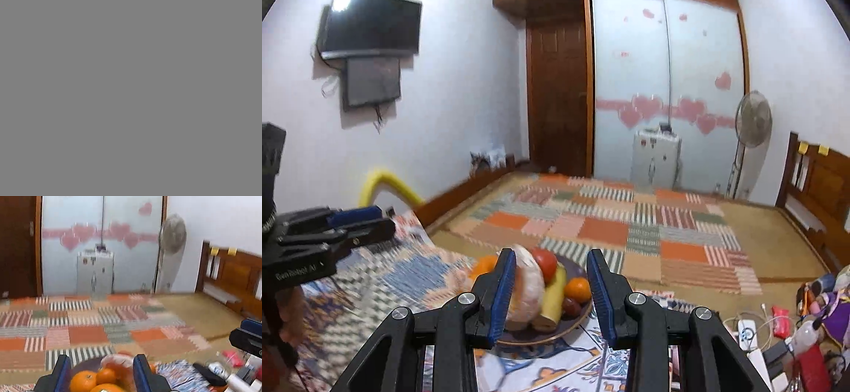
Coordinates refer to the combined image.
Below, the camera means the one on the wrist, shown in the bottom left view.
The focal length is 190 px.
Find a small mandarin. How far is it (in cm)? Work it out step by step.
Location: (106, 375)
Opposite edges: (96, 376), (116, 375)
Apparent size = √((116 − 96)² + (376 − 375)²) = 20 px
True size ≈ 3.4 cm
Depth = focal length × true size / apparent size = 190 × 3.4 / 20 = 32.3 cm
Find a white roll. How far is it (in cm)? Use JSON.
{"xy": [242, 389], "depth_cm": 50.3}
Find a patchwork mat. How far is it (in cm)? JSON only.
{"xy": [78, 334], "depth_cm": 92.9}
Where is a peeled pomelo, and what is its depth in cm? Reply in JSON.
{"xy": [121, 363], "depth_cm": 30.9}
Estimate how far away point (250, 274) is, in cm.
109.8
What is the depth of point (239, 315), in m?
1.24
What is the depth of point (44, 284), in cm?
214.2
